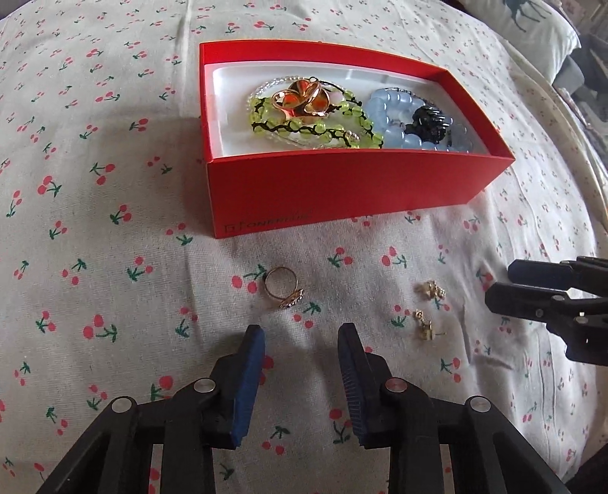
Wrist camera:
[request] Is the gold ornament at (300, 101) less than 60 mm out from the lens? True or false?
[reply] False.
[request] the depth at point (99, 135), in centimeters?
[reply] Roughly 12.5 cm.
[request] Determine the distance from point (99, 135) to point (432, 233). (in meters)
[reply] Roughly 0.221 m.
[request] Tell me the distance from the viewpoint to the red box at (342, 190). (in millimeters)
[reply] Roughly 126 mm.
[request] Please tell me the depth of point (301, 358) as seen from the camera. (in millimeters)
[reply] Roughly 120 mm.
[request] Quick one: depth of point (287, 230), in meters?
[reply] Roughly 0.143 m.
